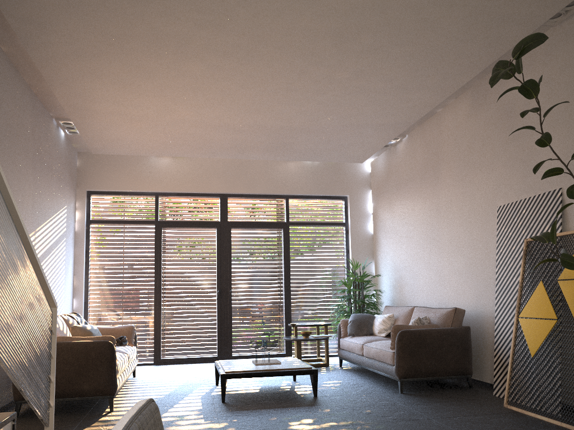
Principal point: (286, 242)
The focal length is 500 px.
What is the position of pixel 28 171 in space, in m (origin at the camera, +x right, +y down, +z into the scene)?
(-2.95, -0.81, 5.67)

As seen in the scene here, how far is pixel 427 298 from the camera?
7.05 metres

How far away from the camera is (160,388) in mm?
6052

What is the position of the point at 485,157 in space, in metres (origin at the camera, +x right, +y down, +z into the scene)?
(2.28, -0.98, 5.71)

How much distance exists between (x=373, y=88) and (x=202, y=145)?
3.03 meters

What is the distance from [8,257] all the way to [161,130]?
16.0ft

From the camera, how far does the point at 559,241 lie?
4468 millimetres

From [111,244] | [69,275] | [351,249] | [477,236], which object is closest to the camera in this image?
[477,236]

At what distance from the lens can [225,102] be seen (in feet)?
19.6

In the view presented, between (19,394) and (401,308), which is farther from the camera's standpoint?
(401,308)

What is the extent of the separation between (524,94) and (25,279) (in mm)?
3544

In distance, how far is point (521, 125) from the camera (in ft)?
16.7

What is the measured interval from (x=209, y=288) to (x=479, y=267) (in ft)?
15.0

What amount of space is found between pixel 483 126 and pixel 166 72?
360 centimetres

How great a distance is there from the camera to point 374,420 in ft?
14.0

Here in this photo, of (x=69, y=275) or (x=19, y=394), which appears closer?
(x=19, y=394)

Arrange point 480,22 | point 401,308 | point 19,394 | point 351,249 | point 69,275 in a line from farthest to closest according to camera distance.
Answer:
point 351,249, point 69,275, point 401,308, point 19,394, point 480,22

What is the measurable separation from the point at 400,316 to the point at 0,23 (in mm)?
5664

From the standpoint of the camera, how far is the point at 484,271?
18.8 ft

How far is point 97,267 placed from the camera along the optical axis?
826 cm

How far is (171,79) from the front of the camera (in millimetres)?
5314

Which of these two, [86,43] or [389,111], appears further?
[389,111]

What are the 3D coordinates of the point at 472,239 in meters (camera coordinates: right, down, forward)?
(2.23, -0.03, 5.96)
